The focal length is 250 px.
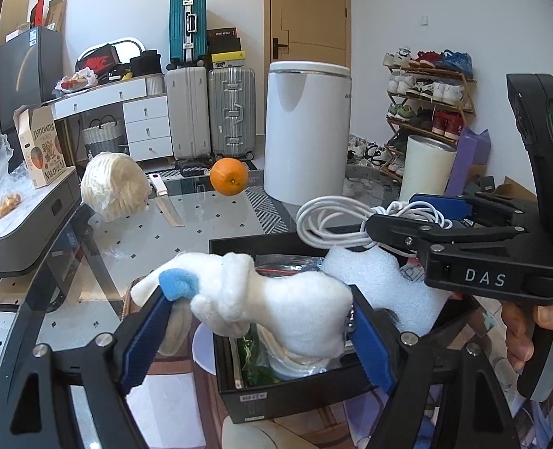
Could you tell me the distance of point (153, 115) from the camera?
5.019 feet

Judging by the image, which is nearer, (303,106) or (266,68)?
(303,106)

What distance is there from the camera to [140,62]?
4.280 ft

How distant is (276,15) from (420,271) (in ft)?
8.205

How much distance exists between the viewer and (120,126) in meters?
1.524

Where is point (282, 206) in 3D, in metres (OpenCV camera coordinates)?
(0.010, -0.028, 0.399)

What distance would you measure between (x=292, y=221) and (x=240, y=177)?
11.1cm

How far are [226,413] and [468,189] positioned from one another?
60.22 inches

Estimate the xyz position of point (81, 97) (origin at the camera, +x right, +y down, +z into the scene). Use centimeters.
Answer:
(-139.5, -93.2, 121.4)

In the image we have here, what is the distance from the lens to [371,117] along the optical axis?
2133 mm

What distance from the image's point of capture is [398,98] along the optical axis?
161.4 centimetres

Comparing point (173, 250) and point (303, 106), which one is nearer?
point (173, 250)

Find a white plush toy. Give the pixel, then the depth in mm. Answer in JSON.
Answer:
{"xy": [279, 308], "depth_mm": 94}

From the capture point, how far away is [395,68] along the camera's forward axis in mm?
1398

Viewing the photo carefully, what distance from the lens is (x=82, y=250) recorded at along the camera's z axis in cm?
27.0

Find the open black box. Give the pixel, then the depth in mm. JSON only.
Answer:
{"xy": [279, 397], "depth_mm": 104}

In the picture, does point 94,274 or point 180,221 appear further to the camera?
point 180,221

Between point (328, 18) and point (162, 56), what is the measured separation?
65.61 inches

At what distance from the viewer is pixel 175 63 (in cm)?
140.1
